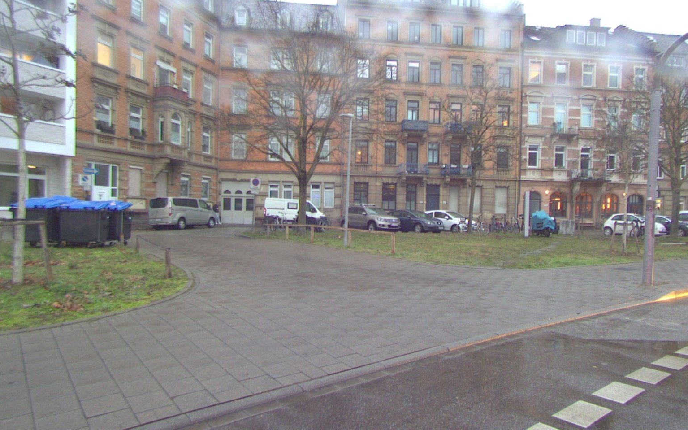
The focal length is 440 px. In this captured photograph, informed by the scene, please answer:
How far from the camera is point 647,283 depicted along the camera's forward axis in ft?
31.9

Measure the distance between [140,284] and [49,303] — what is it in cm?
182

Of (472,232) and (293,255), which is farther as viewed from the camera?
(472,232)

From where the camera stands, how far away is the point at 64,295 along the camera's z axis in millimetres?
6791

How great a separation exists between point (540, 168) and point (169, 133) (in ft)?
102

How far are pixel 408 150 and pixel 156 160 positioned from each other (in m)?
23.1

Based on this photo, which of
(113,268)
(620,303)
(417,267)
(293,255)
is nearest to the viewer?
(620,303)

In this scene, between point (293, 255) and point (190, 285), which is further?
point (293, 255)

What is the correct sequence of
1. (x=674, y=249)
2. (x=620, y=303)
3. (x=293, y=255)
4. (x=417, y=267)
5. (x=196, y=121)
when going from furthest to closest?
(x=196, y=121) → (x=674, y=249) → (x=293, y=255) → (x=417, y=267) → (x=620, y=303)

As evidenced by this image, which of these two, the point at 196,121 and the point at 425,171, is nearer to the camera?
the point at 196,121

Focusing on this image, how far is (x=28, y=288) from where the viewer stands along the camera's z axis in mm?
6841

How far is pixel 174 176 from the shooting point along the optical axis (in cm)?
3181

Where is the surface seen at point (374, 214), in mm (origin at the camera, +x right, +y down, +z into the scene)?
(1760, -36, 25164)

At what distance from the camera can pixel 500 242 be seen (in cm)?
1984

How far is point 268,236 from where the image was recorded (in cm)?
2141

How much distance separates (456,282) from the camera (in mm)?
8898

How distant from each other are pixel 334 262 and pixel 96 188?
20929 mm

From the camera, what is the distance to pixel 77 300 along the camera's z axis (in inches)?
251

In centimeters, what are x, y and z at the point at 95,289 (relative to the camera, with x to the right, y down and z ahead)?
(-407, 118, 729)

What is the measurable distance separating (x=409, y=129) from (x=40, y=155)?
2610 centimetres

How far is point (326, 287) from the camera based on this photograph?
26.3 ft

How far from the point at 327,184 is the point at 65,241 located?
25528 mm

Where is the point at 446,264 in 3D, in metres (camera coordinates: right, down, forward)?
(2.62, 1.22, 11.40)
